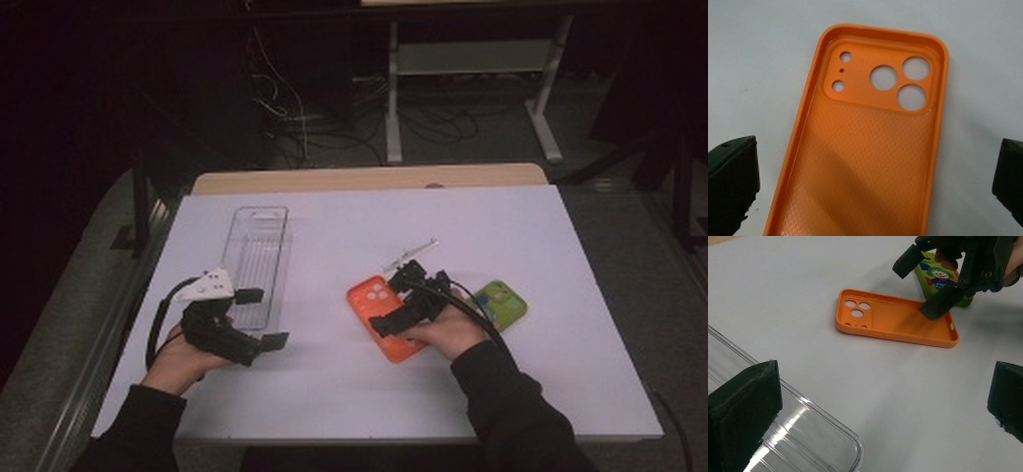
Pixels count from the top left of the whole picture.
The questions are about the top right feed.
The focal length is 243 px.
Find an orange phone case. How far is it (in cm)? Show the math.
Location: (866, 159)
Edges: (790, 139), (936, 159)
Apparent span = √((936 − 790)² + (159 − 139)²) = 147 px
Physical span ≈ 7.9 cm
Depth = focal length × physical span / apparent span = 243 × 7.9 / 147 = 13.1 cm
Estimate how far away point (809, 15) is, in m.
0.17
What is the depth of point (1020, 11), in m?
0.15
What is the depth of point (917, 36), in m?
0.14
